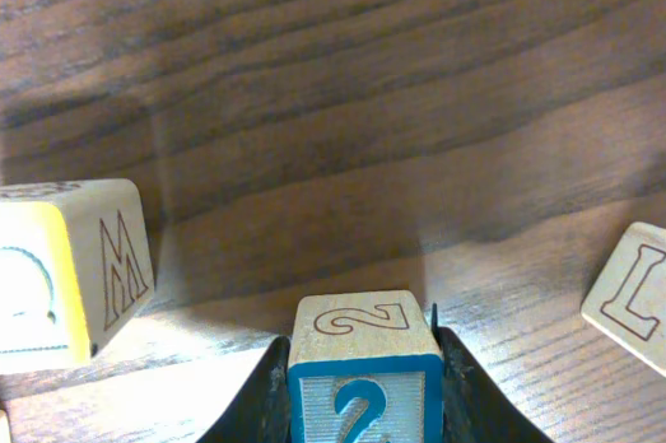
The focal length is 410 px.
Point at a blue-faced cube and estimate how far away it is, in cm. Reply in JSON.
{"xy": [364, 373], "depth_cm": 7.6}
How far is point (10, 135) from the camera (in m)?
0.090
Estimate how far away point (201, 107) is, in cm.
9.3
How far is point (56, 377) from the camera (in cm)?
10.4
